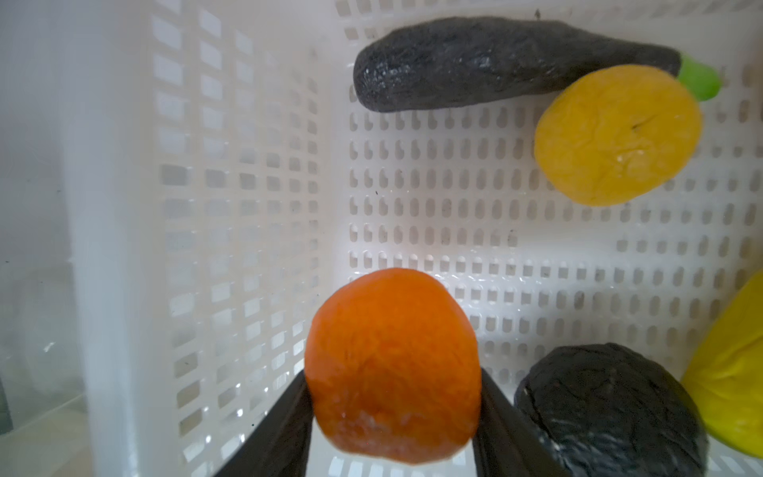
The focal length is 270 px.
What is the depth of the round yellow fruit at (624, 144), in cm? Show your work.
True size ≈ 5.1 cm
Endpoints: (583, 76), (651, 189)
Size in the image = √((651 - 583)² + (189 - 76)²) = 132 px
Distance from the camera = focal length × true size / size in the image = 270 × 5.1 / 132 = 10.4 cm
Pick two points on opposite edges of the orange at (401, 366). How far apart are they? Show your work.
True size ≈ 5.2 cm
Endpoints: (306, 379), (478, 356)
Size in the image = √((478 - 306)² + (379 - 356)²) = 174 px
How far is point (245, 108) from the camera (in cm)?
10.8
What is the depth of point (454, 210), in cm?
15.9
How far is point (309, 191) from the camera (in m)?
0.148
